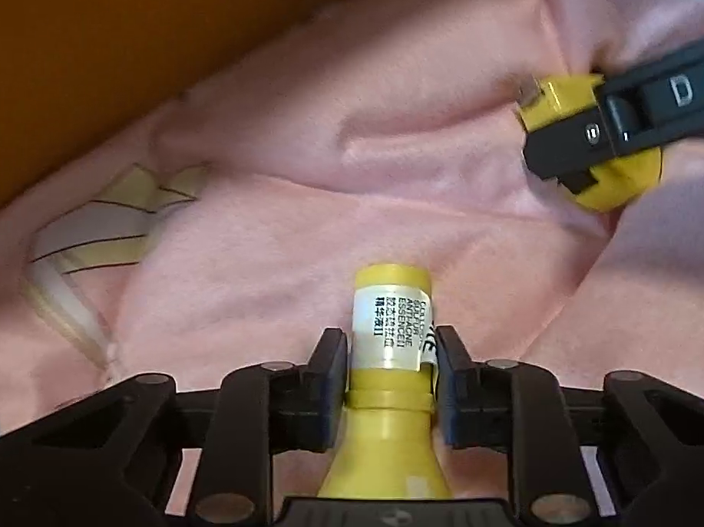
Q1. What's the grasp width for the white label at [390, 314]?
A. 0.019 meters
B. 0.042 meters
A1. A

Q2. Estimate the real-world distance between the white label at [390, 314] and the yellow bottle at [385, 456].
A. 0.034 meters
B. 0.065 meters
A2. A

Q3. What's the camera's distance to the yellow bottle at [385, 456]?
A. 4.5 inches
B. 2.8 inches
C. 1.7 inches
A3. A

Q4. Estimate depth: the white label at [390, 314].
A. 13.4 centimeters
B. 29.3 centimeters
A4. A

